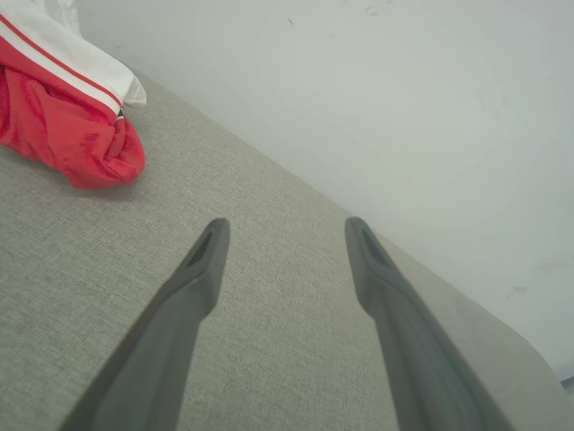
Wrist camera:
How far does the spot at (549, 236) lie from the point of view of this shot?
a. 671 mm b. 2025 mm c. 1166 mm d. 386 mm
a
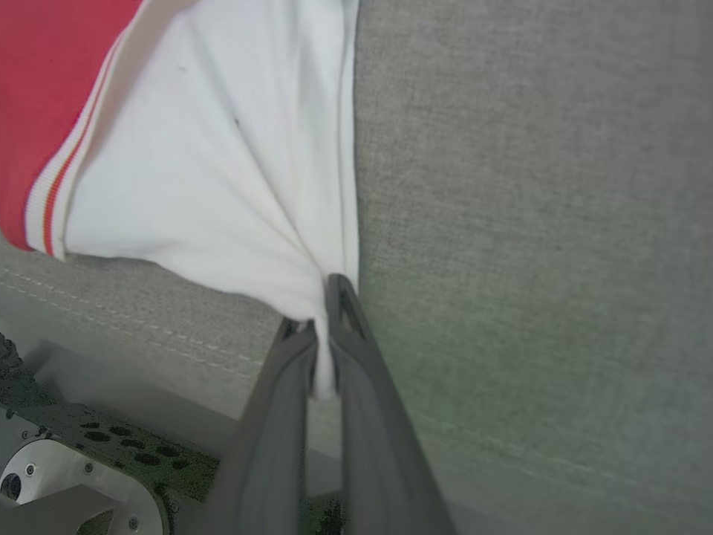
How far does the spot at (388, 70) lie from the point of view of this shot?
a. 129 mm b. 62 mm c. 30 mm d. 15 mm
a
